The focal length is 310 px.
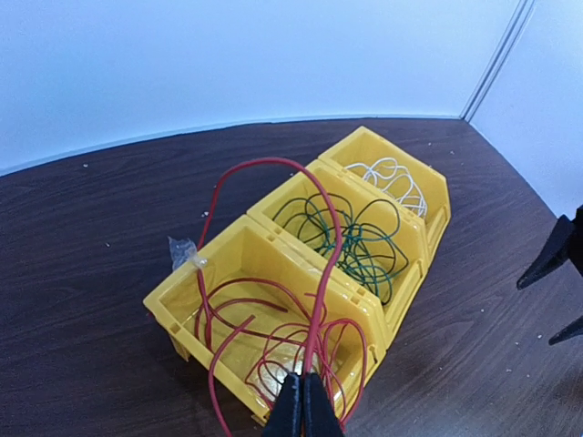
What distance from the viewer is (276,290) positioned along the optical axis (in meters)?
0.292

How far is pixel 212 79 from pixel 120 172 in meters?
0.202

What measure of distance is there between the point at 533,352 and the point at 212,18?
658mm

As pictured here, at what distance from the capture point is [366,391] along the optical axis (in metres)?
0.267

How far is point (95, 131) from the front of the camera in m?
0.398

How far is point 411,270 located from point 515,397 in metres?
0.227

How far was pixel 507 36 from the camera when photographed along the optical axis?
572 mm

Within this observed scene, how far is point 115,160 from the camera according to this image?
0.384 metres

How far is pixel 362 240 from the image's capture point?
1.113 ft

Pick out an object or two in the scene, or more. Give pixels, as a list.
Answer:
- red cable (274, 338)
- dark green cable (351, 232)
- white cable (392, 177)

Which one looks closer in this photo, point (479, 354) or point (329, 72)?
point (479, 354)

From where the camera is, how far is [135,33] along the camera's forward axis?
0.318 metres

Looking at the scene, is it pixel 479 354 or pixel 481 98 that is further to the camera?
pixel 481 98

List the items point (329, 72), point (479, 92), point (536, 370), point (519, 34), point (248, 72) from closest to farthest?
point (536, 370) → point (248, 72) → point (329, 72) → point (519, 34) → point (479, 92)

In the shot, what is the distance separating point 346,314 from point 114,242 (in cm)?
26.5

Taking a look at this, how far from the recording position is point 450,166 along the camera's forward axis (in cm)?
55.7

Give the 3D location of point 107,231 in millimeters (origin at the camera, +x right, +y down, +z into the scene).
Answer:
(-227, 4, 314)

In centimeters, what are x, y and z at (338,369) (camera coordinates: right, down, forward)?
(3.7, 13.3, 26.6)
